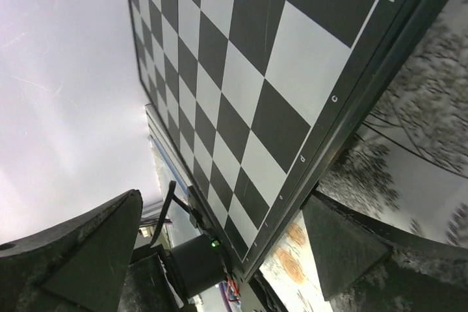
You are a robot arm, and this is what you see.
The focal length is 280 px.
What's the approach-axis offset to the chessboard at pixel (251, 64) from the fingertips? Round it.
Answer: 5 centimeters.
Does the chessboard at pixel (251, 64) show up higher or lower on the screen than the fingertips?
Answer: Higher.
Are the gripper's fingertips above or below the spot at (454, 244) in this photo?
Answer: Above.
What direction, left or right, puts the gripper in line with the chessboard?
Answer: Right.
